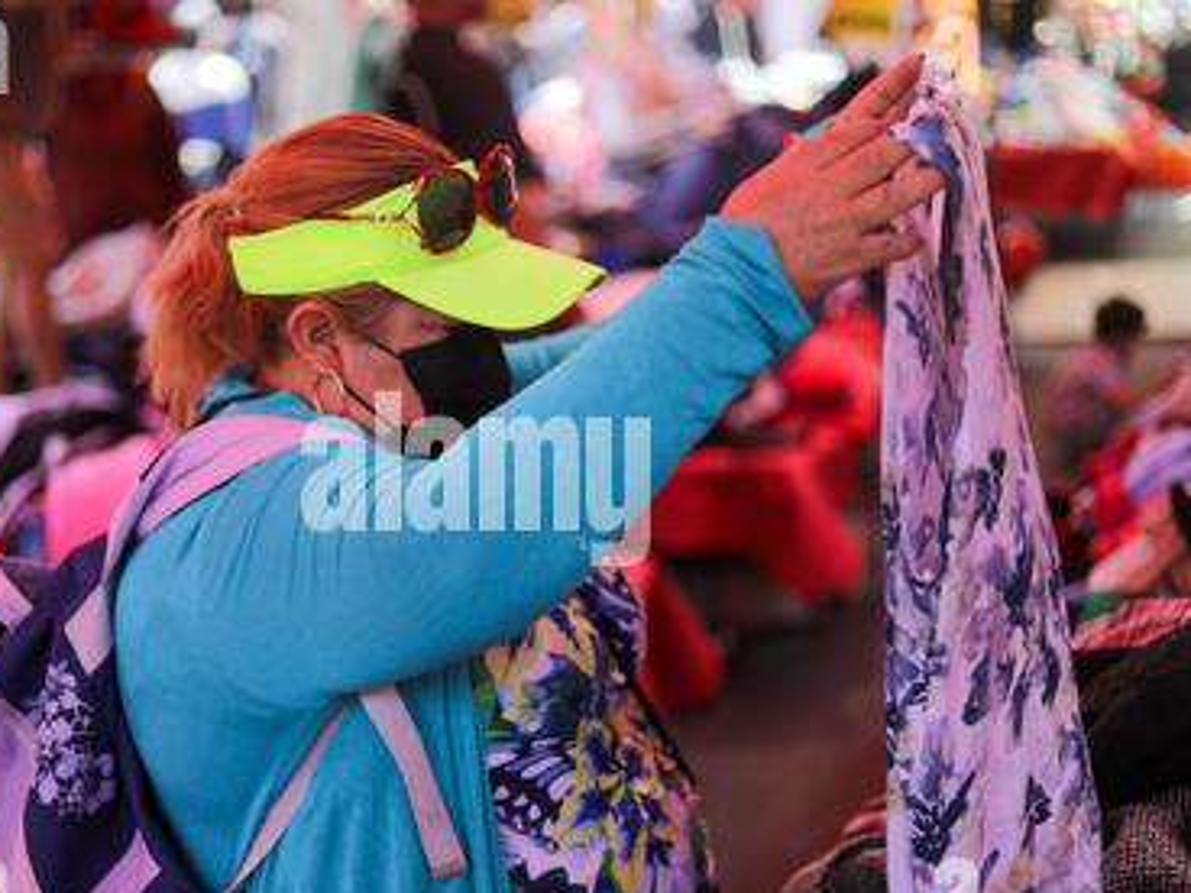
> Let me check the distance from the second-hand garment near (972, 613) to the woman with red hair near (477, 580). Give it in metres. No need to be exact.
0.4
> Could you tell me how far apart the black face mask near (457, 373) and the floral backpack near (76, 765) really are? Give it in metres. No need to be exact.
0.4
